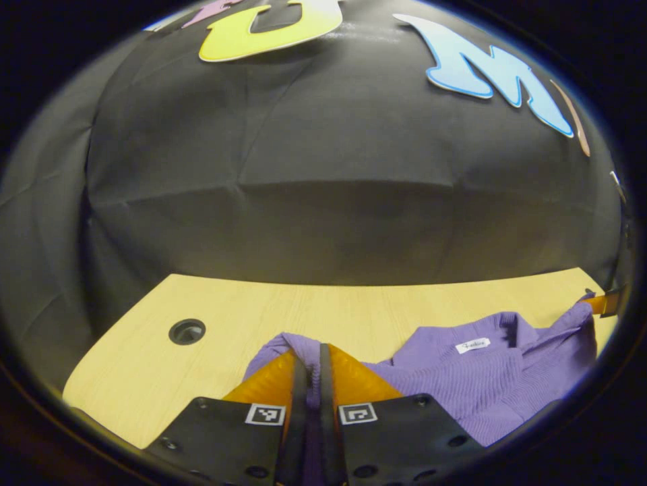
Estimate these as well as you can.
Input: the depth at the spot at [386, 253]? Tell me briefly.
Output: About 329 mm.
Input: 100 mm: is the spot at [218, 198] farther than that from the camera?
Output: Yes
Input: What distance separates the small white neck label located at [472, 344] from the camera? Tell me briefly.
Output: I'd say 199 mm.
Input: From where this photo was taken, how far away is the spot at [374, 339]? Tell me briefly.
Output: 237 mm from the camera.
